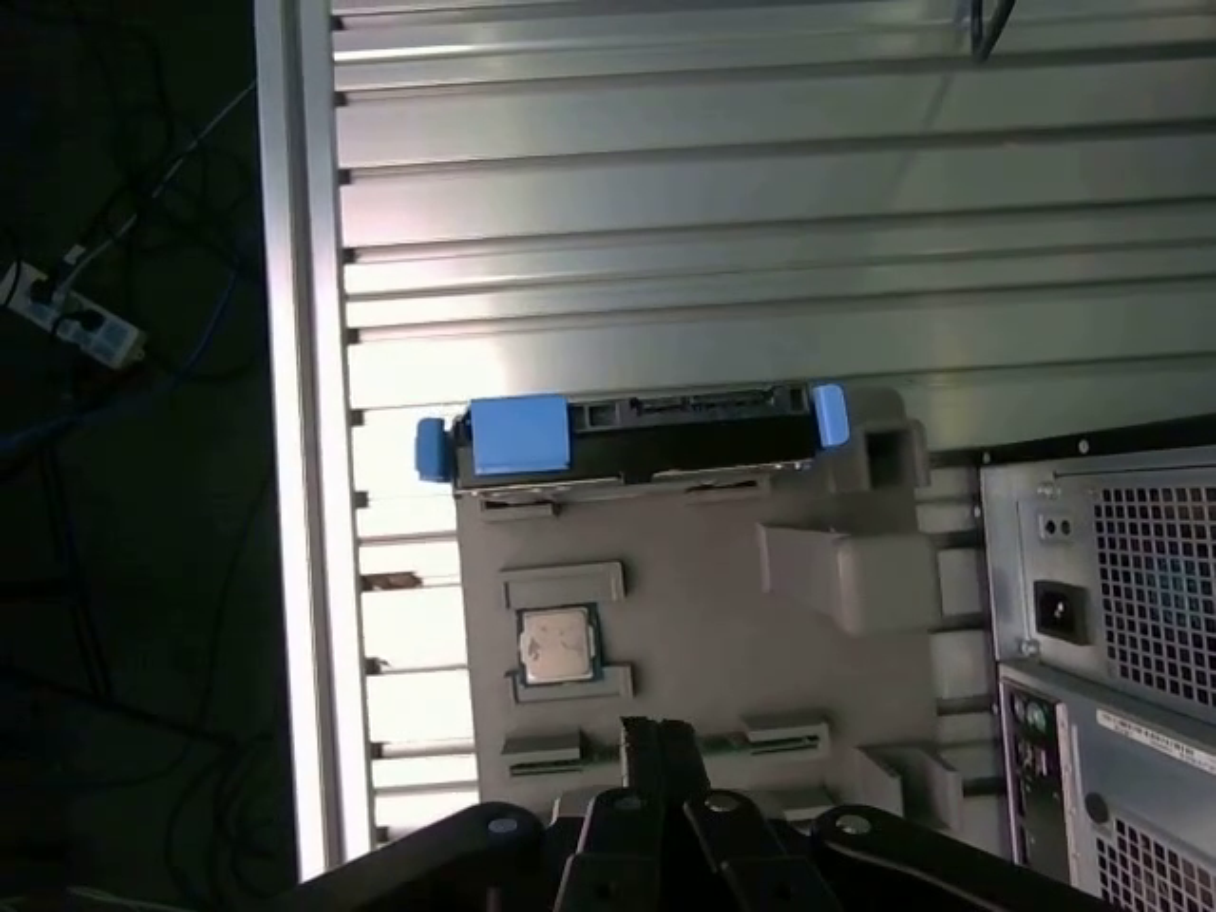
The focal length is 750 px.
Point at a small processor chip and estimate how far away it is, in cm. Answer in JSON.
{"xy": [555, 648], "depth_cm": 34.2}
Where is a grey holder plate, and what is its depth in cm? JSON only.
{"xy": [703, 572], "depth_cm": 35.4}
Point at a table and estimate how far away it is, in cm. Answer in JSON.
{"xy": [760, 190], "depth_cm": 37.0}
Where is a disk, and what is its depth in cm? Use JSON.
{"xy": [637, 434], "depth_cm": 20.8}
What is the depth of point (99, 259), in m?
1.168
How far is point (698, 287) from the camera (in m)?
0.368
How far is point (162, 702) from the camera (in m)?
1.138
